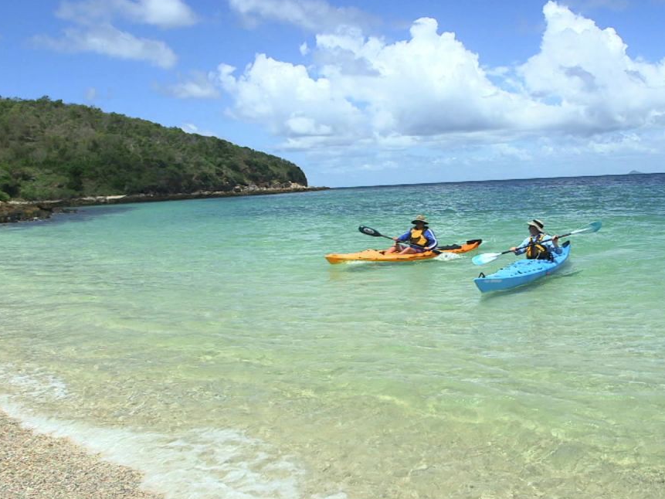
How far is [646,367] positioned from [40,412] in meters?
6.27

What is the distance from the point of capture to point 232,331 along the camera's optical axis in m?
8.95

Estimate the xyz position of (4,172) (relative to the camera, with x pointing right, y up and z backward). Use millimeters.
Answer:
(-40291, 9462, -75827)

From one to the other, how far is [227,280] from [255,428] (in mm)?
9307

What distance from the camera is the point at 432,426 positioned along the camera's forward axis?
5.06 m

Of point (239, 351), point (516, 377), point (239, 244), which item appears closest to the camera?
point (516, 377)

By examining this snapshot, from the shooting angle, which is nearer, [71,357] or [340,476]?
[340,476]

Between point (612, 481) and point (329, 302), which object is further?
point (329, 302)

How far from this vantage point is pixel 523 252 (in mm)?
13293

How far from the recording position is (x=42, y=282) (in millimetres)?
14943

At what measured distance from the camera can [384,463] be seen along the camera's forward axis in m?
4.38

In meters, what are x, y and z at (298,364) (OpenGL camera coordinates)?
(-0.40, -1.39, -7.12)

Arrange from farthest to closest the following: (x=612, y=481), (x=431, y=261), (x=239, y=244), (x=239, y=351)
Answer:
(x=239, y=244) > (x=431, y=261) > (x=239, y=351) > (x=612, y=481)

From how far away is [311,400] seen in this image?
583 cm

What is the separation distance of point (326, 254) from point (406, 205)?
43531 mm

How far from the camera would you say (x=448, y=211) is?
4666 centimetres

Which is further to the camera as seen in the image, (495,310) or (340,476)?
(495,310)

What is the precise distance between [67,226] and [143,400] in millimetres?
35956

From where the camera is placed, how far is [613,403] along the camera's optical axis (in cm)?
534

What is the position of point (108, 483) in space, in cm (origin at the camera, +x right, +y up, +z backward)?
(-155, -163, -419)

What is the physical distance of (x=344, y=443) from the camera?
4.79 metres

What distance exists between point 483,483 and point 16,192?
83789mm

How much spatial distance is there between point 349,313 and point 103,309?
182 inches
